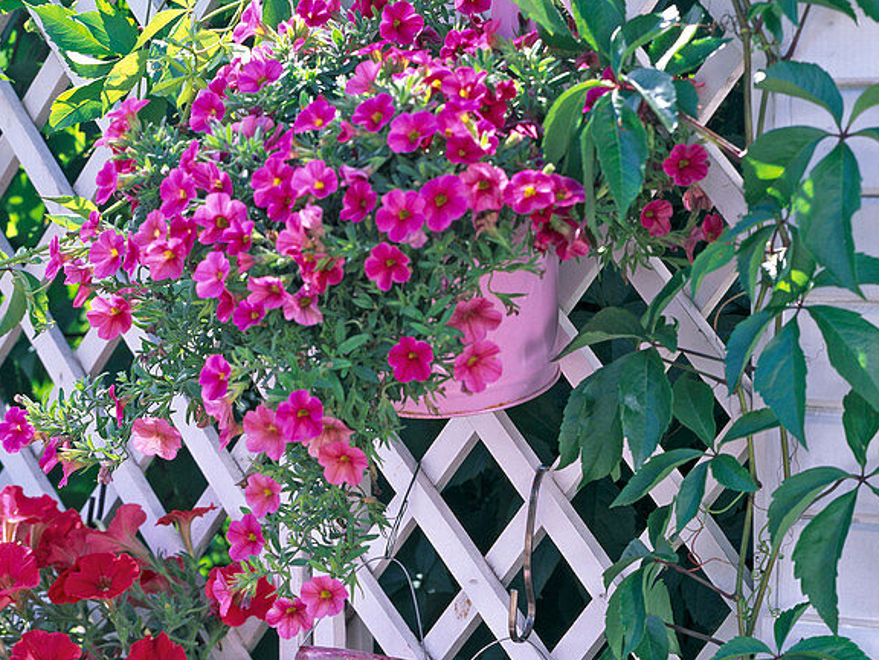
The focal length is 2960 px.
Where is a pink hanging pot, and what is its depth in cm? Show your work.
Location: (508, 346)
Opposite edges: (449, 419), (557, 262)
Size in the image = sqrt((557 - 449)^2 + (419 - 262)^2) = 191 px
Actual size ≈ 11.1 cm
Depth = focal length * actual size / size in the image = 2960 * 11.1 / 191 = 172.0 cm
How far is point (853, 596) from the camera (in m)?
1.62
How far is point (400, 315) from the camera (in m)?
1.66
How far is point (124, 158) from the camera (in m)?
1.74
